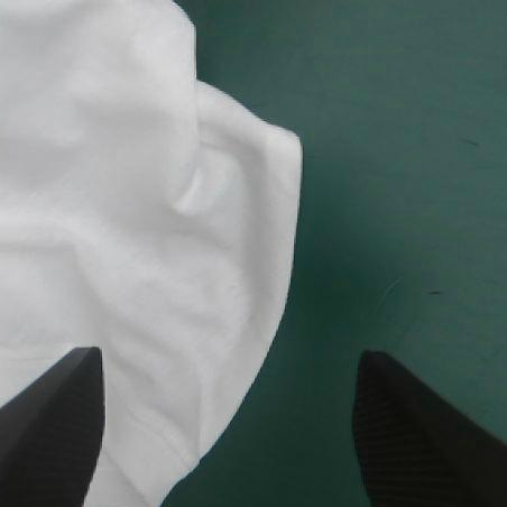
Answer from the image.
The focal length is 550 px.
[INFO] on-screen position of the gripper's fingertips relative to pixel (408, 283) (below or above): below
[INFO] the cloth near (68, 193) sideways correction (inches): left 2.4
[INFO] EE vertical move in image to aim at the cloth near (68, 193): up
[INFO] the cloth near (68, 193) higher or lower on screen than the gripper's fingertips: higher
